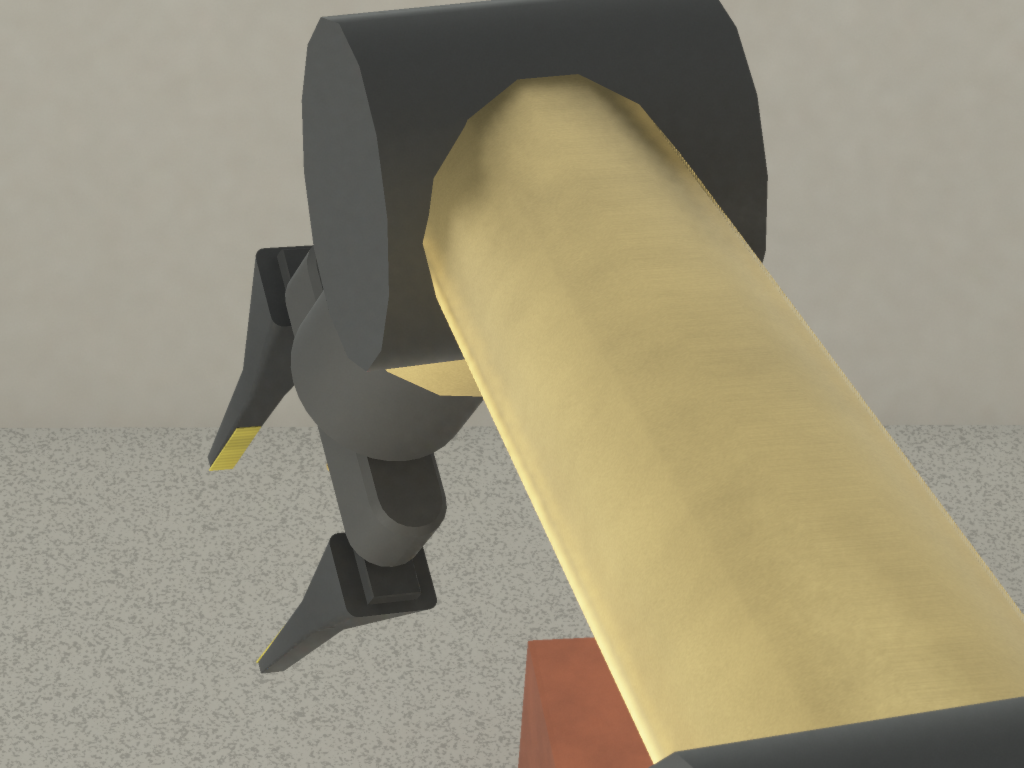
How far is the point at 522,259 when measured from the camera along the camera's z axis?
887mm

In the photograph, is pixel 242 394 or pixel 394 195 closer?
pixel 394 195

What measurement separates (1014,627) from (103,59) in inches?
100.46

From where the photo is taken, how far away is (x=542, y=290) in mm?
864

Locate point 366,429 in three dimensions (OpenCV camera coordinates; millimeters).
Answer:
(-47, 15, 1121)

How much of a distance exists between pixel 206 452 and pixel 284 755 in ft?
1.447

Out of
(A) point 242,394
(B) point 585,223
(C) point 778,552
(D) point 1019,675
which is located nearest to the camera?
(D) point 1019,675

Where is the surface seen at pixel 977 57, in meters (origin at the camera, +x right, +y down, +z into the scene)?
(0.433, -0.304, 3.225)

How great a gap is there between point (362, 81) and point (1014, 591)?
7.750ft

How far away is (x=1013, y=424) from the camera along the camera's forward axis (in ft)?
11.441

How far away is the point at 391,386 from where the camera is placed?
1097mm

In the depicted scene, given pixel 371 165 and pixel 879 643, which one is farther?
pixel 371 165

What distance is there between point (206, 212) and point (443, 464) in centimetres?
34.8

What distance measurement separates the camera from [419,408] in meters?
1.105

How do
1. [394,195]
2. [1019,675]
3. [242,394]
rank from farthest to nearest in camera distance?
[242,394] > [394,195] > [1019,675]

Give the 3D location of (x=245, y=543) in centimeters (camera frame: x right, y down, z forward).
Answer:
(-25.1, 15.0, 326.6)

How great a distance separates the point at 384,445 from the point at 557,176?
0.230 metres

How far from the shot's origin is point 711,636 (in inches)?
26.97

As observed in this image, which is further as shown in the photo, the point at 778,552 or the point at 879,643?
the point at 778,552

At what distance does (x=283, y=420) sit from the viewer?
3411mm

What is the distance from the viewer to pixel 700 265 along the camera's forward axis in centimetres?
84.4

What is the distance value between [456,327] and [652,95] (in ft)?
0.342

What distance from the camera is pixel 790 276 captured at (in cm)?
335.7
